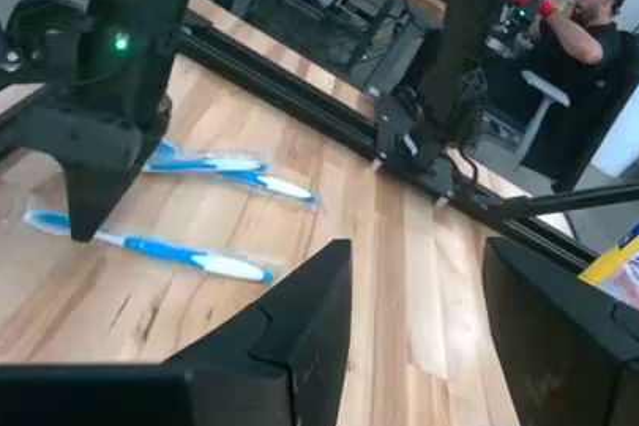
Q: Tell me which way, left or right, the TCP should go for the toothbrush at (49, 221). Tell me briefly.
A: Left, judging by the image.
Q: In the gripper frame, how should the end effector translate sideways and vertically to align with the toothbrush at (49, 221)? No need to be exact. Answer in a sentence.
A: It's 24 centimeters to the left and 10 centimeters down.
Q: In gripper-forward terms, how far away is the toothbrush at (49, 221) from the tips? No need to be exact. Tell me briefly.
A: 22 centimeters in the pointing direction.
